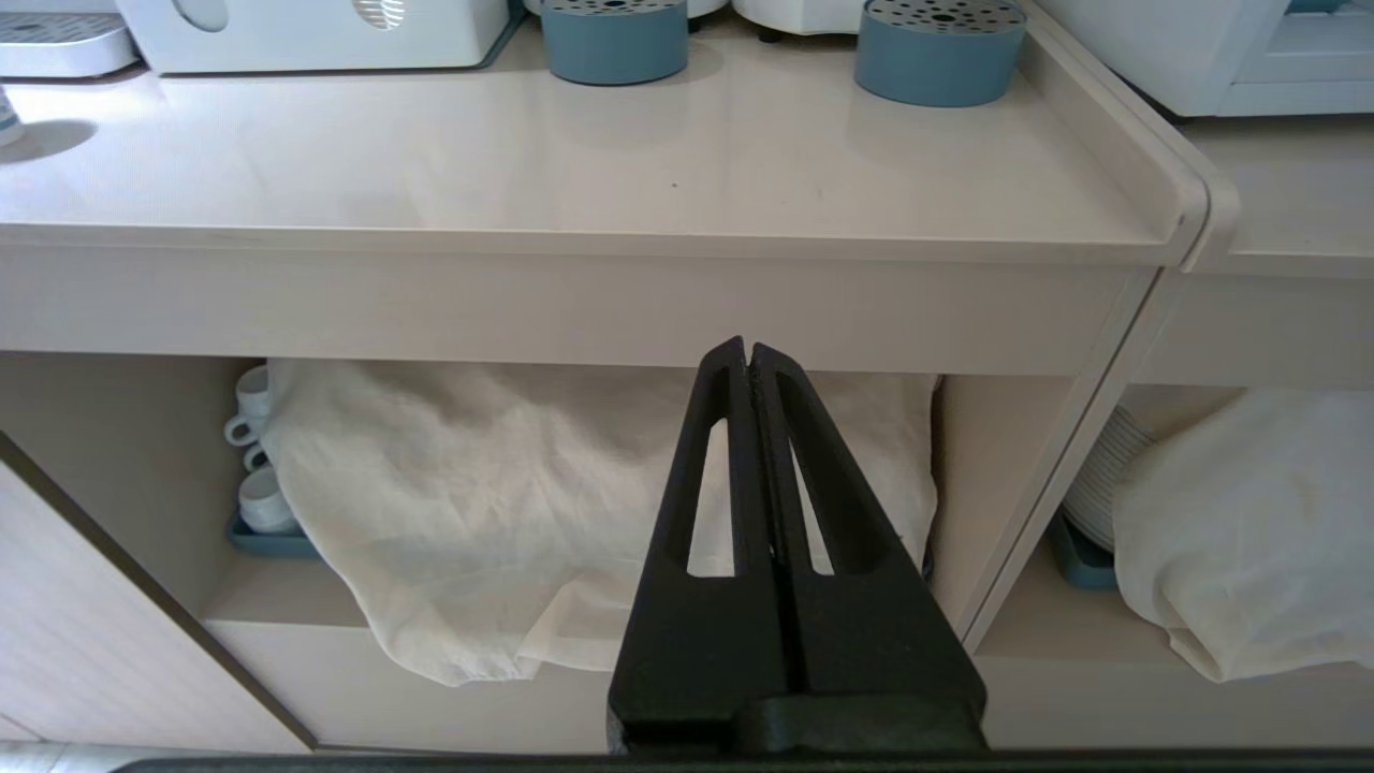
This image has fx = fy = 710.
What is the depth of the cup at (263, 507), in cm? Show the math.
Actual size: about 7.2 cm
Edge pixels: (250, 475), (275, 534)
Size in the image = sqrt((275 - 250)^2 + (534 - 475)^2) = 64 px
Distance from the camera = focal length * actual size / size in the image = 710 * 7.2 / 64 = 79.9 cm
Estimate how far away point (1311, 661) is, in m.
0.70
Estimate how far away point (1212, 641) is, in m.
0.69
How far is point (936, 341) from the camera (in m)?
0.43
